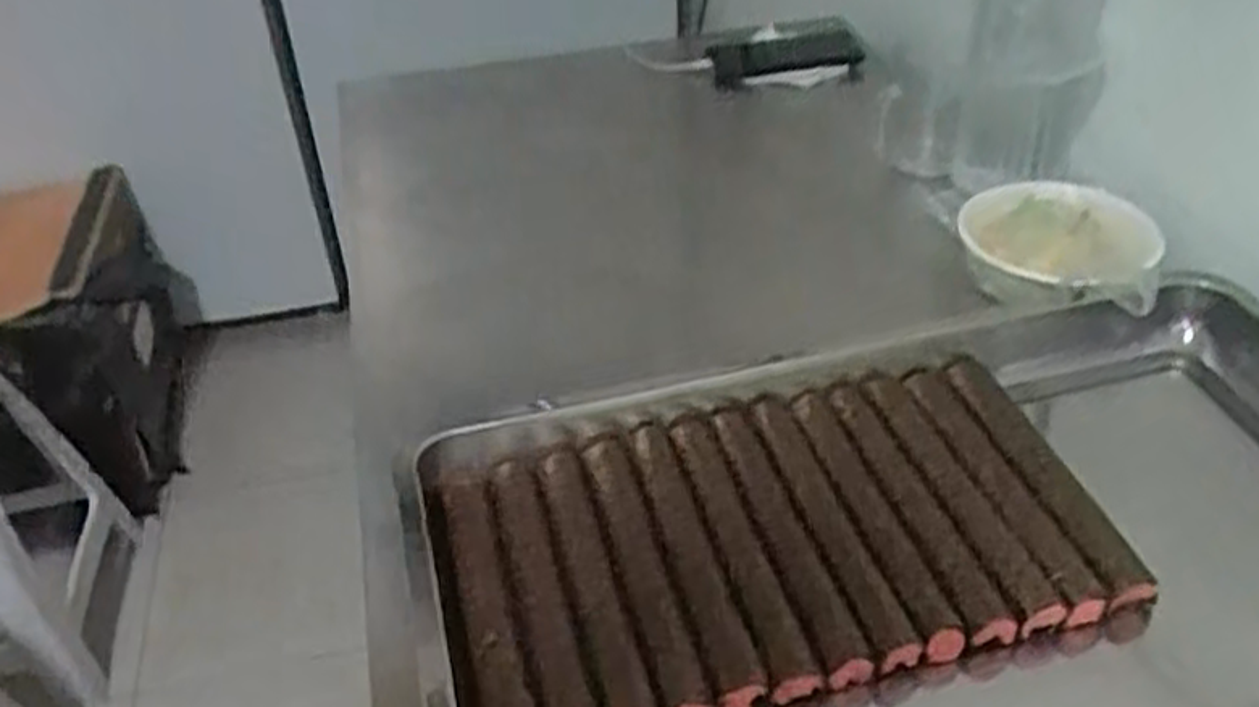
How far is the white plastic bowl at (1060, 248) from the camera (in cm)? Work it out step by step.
Edge pixels: (956, 228), (1165, 248)
Real size ≈ 15.0 cm
Size in the image = sqrt((1165 - 956)^2 + (248 - 228)^2) = 210 px
Focal length ≈ 1090 px
Distance = focal length * real size / size in the image = 1090 * 15.0 / 210 = 77.9 cm
